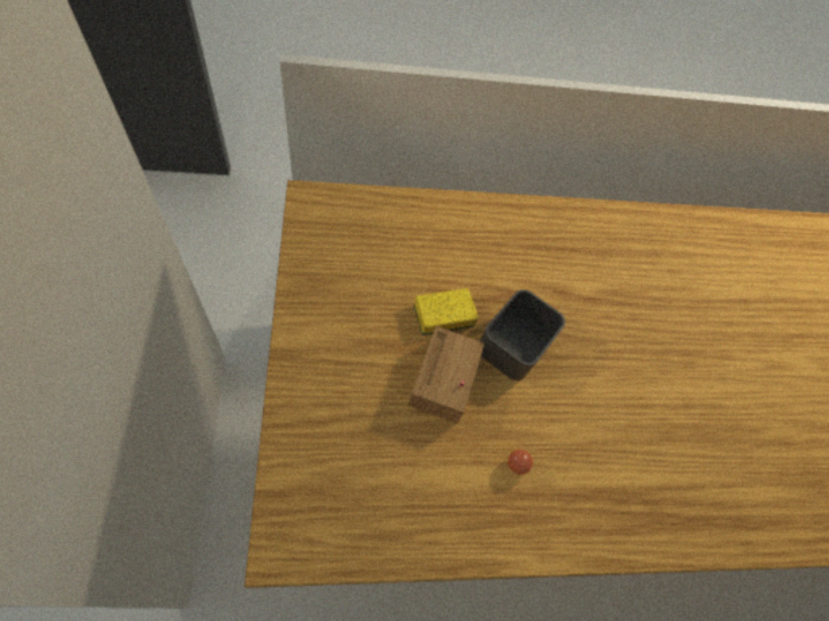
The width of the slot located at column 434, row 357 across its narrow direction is 15 millimeters.
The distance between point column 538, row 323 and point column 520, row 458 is 238 millimeters.
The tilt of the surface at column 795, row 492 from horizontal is 0 degrees.
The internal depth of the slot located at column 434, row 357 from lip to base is 7 millimeters.
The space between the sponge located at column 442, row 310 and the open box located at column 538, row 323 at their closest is 21 millimeters.
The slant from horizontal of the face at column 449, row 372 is 0 degrees.
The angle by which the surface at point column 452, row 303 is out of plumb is 90 degrees.
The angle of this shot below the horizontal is 59 degrees.
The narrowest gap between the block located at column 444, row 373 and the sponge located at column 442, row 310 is 11 millimeters.
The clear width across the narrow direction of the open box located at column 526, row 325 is 82 millimeters.
